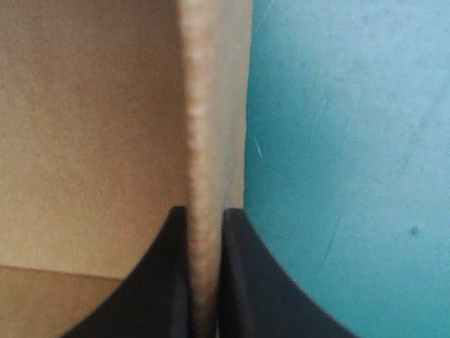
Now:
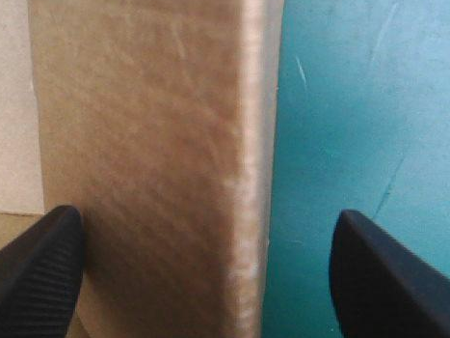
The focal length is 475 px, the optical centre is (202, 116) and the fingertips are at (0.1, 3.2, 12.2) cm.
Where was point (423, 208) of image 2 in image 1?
[358, 259]
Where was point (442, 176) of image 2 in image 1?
[370, 233]
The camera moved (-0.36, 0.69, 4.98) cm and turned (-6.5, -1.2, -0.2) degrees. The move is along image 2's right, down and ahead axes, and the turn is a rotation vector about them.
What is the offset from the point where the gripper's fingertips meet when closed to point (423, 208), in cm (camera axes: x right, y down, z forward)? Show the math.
Match in image 1: (358, 259)
Lens distortion: small
Without the rotation = (358, 259) rotated by (6.5, 1.2, 0.2) degrees = (364, 203)
Disparity in x = 364 - 423 = -59 px
Pixels from centre = 364 - 202 = 162 px
Depth = (focal length · move right - pixels from centre · move ahead) / disparity = (475 · (-0.36) - 162 · 4.98) / (-59) = (-171 - 806.76) / (-59) = -977.76 / (-59) = 16.6 cm
Right of the camera = (x - centre x) · depth / focal length = (423 - 202) · 16.6 / 475 = 7.7 cm
Down from the camera = (y - centre y) · depth / focal length = (208 - 116) · 16.6 / 475 = 3.2 cm
Offset = (right, down, depth) - fingertips = (7.7, 3.2, 16.6) - (0.1, 3.2, 12.2) = (7.6, 0.0, 4.4) cm
Would closing now pinch that exact spot? no
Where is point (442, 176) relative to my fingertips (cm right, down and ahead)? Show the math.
Match in image 1: (370, 233)
Lens distortion: small
Without the rotation = (370, 233) rotated by (6.5, 1.2, 0.2) degrees = (377, 178)
Disparity in x = 377 - 442 = -65 px
Pixels from centre = 377 - 202 = 175 px
Depth = (focal length · move right - pixels from centre · move ahead) / disparity = (475 · (-0.36) - 175 · 4.98) / (-65) = (-171 - 871.5) / (-65) = -1042.5 / (-65) = 16.0 cm
Right of the camera = (x - centre x) · depth / focal length = (442 - 202) · 16.0 / 475 = 8.1 cm
Down from the camera = (y - centre y) · depth / focal length = (176 - 116) · 16.0 / 475 = 2.0 cm
Offset = (right, down, depth) - fingertips = (8.1, 2.0, 16.0) - (0.1, 3.2, 12.2) = (8.0, -1.2, 3.8) cm
Would closing now pinch that exact spot? no
